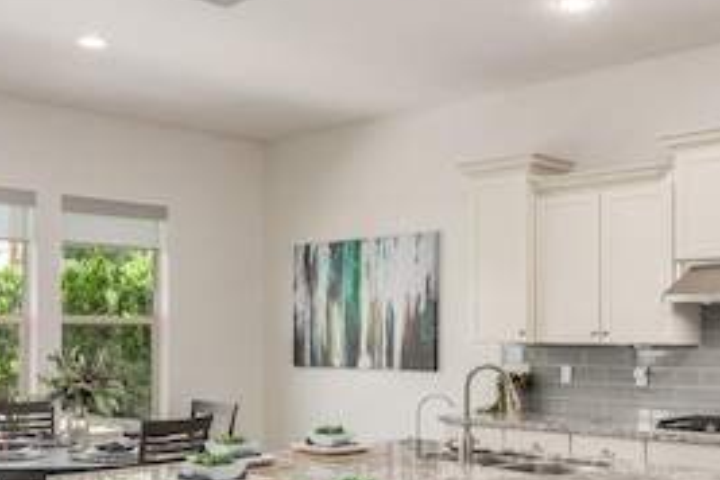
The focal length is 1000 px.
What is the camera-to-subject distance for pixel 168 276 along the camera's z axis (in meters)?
7.48

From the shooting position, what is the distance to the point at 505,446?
557 centimetres

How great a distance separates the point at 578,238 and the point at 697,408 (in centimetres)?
114

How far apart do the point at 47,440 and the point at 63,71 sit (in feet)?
7.14

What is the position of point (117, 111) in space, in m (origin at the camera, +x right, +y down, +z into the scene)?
(-1.69, -0.88, 7.15)

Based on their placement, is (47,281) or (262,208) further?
(262,208)

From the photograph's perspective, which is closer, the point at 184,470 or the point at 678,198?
the point at 184,470

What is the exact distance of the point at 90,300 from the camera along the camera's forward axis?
7.11 meters

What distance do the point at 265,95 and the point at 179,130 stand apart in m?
1.25

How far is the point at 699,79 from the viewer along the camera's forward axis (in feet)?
18.0

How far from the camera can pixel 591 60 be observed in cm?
576

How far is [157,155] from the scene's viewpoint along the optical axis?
750cm

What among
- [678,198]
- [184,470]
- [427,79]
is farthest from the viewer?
[427,79]

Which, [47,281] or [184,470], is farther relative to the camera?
[47,281]

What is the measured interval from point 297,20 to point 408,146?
2.15m

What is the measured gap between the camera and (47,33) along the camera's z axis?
211 inches

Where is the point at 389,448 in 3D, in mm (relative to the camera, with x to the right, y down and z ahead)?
(121, 841, 3957)

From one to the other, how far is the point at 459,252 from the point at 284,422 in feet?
7.19

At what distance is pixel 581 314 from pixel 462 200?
140 cm

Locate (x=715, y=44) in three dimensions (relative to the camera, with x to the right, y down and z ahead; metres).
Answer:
(1.92, -1.04, 5.41)

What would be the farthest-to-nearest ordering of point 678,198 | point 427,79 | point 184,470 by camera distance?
1. point 427,79
2. point 678,198
3. point 184,470

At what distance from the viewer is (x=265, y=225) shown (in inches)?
322

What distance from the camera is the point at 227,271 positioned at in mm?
7880
